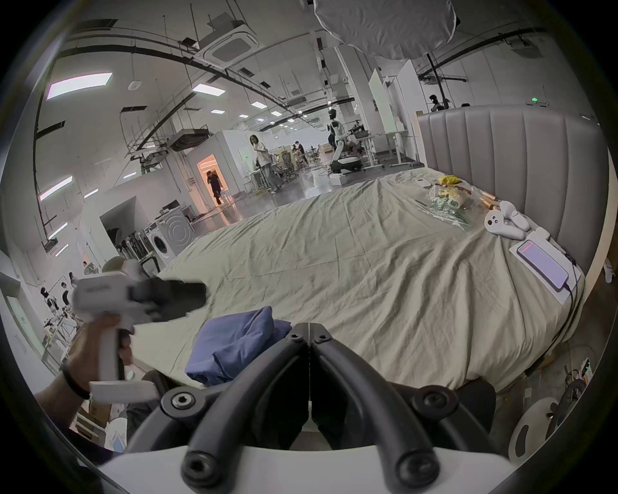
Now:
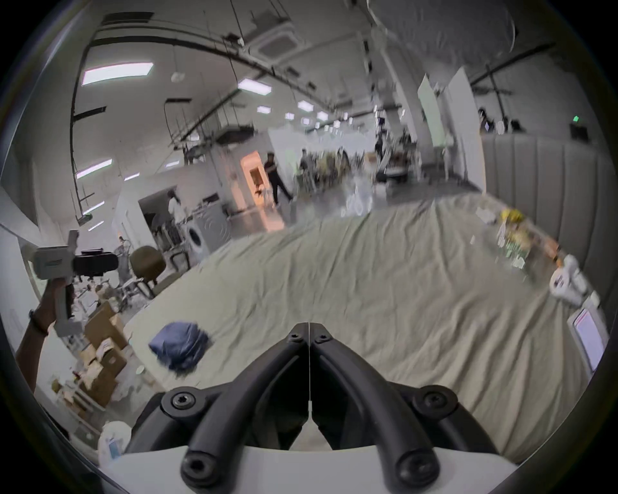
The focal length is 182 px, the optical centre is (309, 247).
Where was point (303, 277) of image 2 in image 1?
[261, 251]
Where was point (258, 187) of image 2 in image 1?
[216, 189]
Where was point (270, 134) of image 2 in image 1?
[224, 135]
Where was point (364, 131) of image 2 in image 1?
[319, 125]
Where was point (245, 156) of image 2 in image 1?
[202, 159]
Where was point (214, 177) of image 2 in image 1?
[172, 183]
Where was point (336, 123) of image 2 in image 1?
[290, 119]
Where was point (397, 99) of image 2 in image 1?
[350, 92]
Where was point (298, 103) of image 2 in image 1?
[251, 103]
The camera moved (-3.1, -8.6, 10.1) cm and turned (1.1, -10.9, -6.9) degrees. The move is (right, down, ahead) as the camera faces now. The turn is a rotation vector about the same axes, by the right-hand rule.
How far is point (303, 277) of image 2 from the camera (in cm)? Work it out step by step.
Same point in image 1: (261, 251)
Lens distortion: small
Corrected for the turn = (261, 251) rotated by (-1.1, 10.9, 6.9) degrees = (296, 251)
Disparity in y = 251 - 277 = -26 px
Pixels from centre = 251 - 247 = 4 px
Depth = (focal length * move down - pixels from centre * move ahead) / disparity = (182 * (-8.6) - 4 * 10.1) / (-26) = (-1565.2 - 40.4) / (-26) = -1605.6 / (-26) = 61.8 cm
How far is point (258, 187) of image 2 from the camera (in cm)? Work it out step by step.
Same point in image 1: (216, 189)
Lens distortion: too large to triangulate
Depth ~ 753.2 cm
